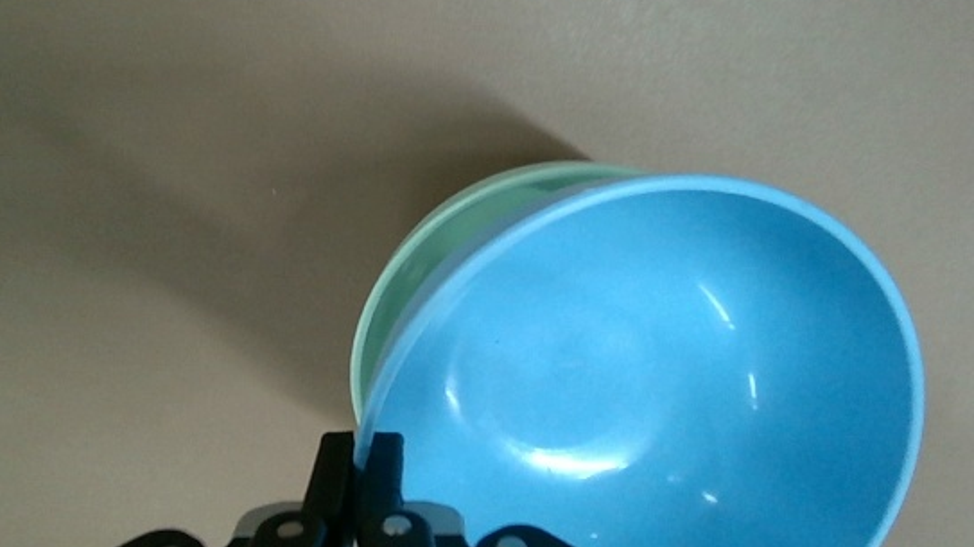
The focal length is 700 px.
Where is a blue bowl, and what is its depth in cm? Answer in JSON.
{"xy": [660, 372], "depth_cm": 18.3}
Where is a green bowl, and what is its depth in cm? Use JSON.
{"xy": [490, 201], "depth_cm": 21.0}
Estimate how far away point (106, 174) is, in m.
0.240
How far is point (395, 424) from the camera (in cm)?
17.4
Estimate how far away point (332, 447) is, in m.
0.152
